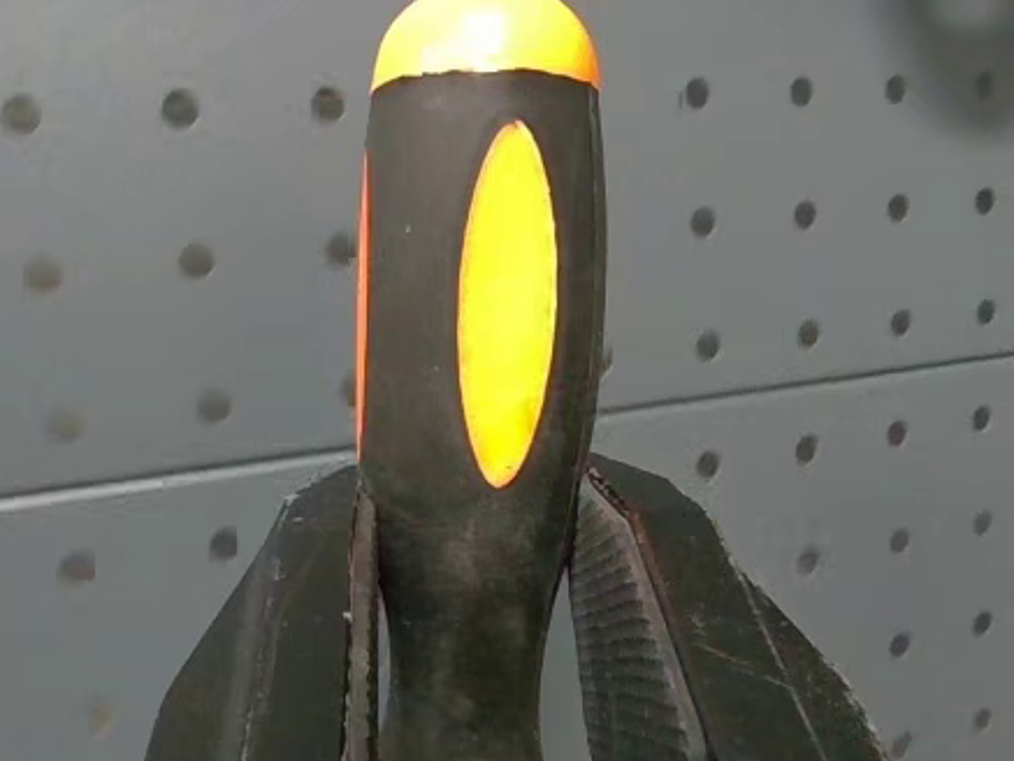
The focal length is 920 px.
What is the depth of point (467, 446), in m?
0.08
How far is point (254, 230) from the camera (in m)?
0.16
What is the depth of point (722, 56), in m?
0.18
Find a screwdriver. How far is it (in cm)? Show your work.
Pixel: (479, 430)
Edges: (360, 466), (583, 470)
Apparent size = sqrt((583 - 360)^2 + (470 - 466)^2) = 223 px
Real size ≈ 2.1 cm
Distance = focal length * real size / apparent size = 920 * 2.1 / 223 = 8.7 cm
